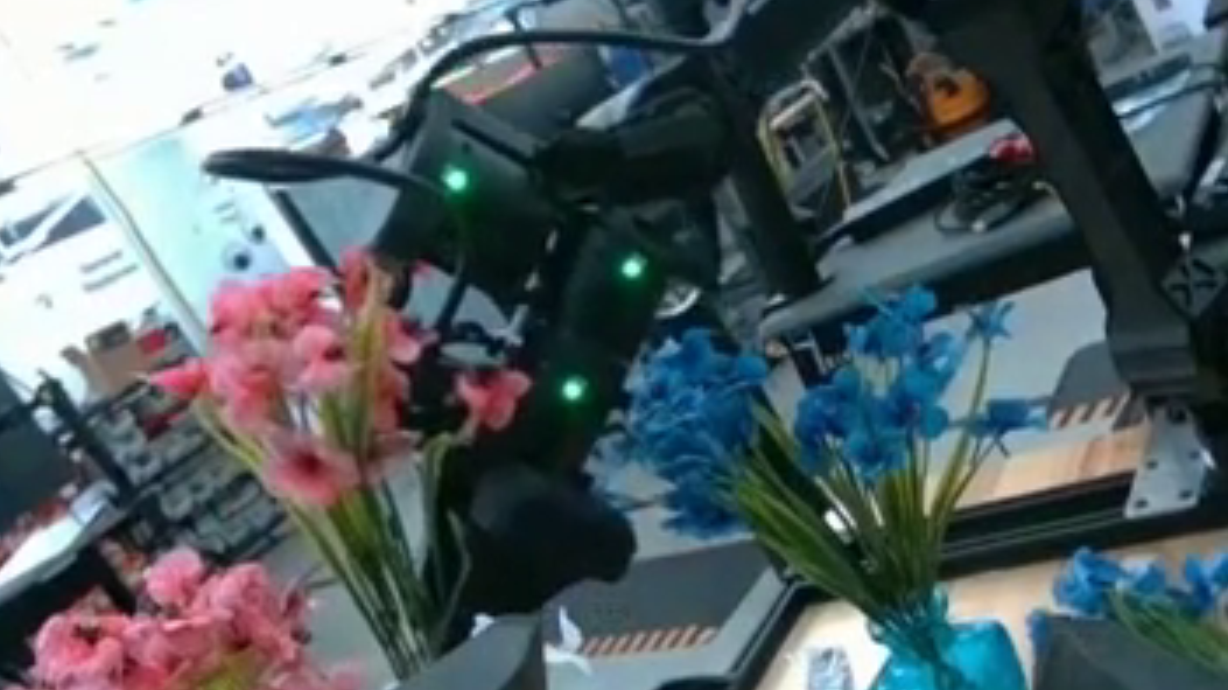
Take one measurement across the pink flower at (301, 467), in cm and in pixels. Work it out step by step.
Actual size ≈ 3.2 cm
Opposite edges: (270, 459), (357, 484)
Apparent size = √((357 - 270)² + (484 - 459)²) = 91 px
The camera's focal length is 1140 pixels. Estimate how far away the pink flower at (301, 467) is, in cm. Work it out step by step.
Depth = focal length × actual size / apparent size = 1140 × 3.2 / 91 = 40.1 cm
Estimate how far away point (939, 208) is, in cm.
127.7
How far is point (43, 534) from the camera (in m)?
3.034
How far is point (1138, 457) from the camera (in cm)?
86.7
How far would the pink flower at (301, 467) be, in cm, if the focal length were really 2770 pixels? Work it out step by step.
Depth = focal length × actual size / apparent size = 2770 × 3.2 / 91 = 97.4 cm
